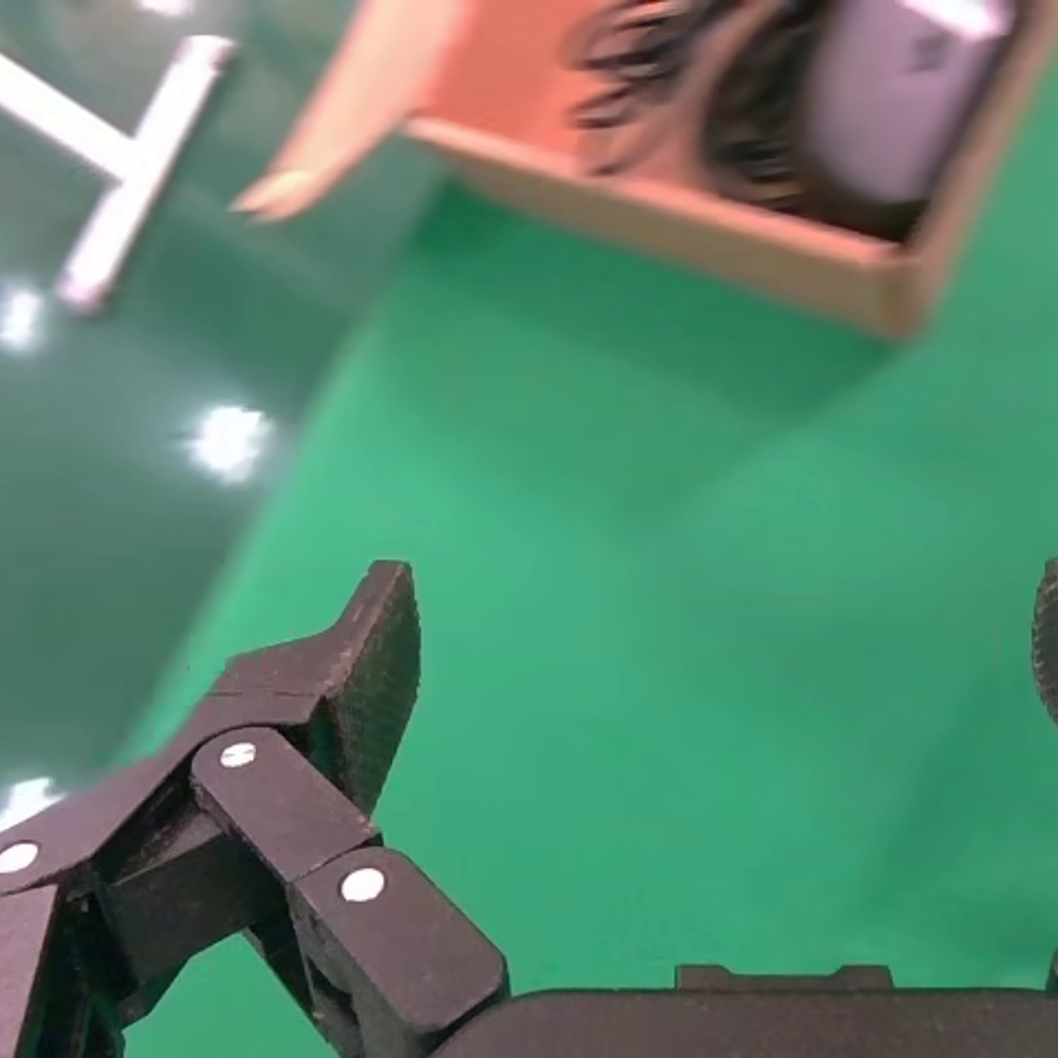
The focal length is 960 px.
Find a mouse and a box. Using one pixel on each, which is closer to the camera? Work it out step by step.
Mouse: at (909, 54), depth ≈ 26.4 cm
Box: at (448, 71), depth ≈ 36.1 cm
Depths: 26.4 < 36.1
Closer to the camera: mouse
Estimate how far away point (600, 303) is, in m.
0.34
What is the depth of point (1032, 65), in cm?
29.1
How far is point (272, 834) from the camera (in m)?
0.09
